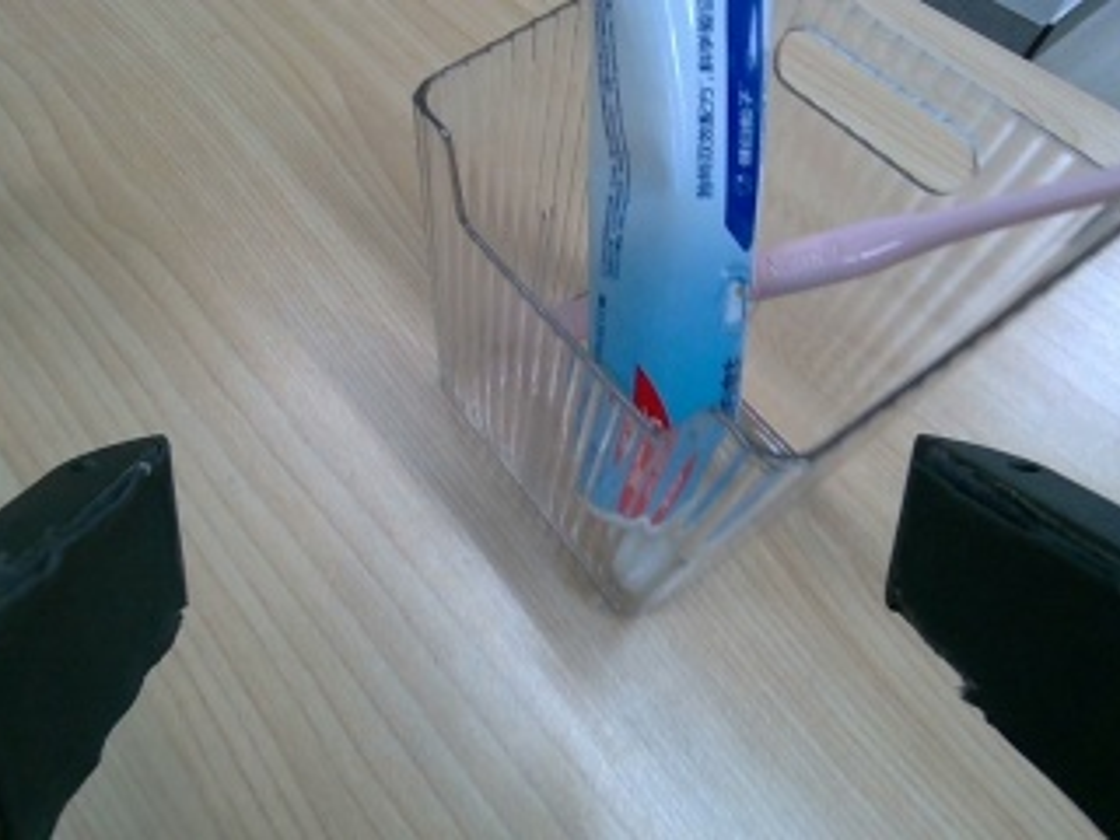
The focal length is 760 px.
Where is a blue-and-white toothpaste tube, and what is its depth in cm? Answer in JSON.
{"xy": [677, 47], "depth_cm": 15.2}
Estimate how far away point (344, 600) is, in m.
0.211
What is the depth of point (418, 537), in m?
0.221
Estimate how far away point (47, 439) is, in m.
0.234
